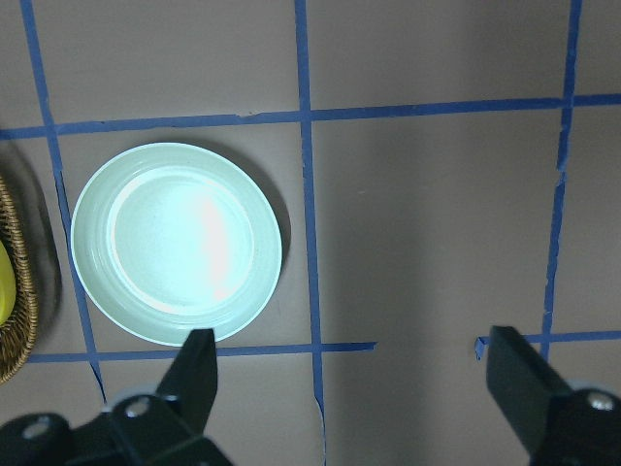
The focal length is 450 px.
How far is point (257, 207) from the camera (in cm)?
42.5
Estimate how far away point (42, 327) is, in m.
0.47
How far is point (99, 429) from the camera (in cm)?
10.1
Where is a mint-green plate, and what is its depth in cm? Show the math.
Pixel: (178, 247)
Endpoints: (73, 257), (278, 228)
Apparent span = √((278 − 73)² + (257 − 228)²) = 207 px
True span ≈ 19.6 cm
Distance from the camera = focal length × true span ÷ apparent span = 450 × 19.6 ÷ 207 = 42.6 cm
